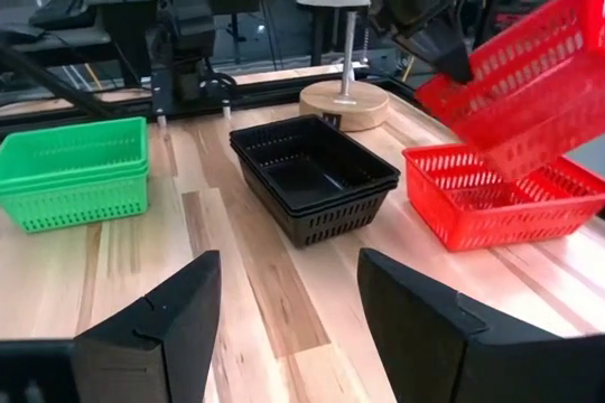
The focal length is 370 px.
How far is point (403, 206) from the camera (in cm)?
38.9
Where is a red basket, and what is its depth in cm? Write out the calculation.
Position in the image: (529, 111)
Opposite edges: (501, 33), (577, 146)
Size in the image = sqrt((577 - 501)^2 + (146 - 33)^2) = 136 px
Real size ≈ 11.0 cm
Depth = focal length * real size / size in the image = 370 * 11.0 / 136 = 29.9 cm
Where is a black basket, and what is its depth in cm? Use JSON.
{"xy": [320, 180], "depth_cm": 42.0}
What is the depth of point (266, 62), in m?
3.473
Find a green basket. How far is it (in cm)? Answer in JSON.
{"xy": [64, 152], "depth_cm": 43.2}
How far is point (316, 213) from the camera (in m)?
0.303
